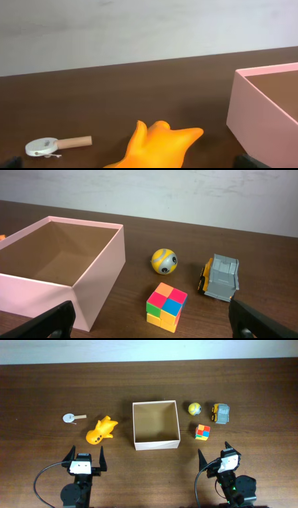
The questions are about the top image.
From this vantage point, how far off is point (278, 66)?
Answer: 12.9 inches
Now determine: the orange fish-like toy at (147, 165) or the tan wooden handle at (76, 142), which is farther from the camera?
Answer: the tan wooden handle
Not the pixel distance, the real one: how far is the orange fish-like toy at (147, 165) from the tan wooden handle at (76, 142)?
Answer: 5.9 inches
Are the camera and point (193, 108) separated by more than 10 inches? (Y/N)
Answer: Y
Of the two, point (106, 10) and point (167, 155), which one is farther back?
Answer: point (106, 10)
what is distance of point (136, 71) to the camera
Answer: 22.3 inches
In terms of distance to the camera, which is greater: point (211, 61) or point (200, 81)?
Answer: point (211, 61)
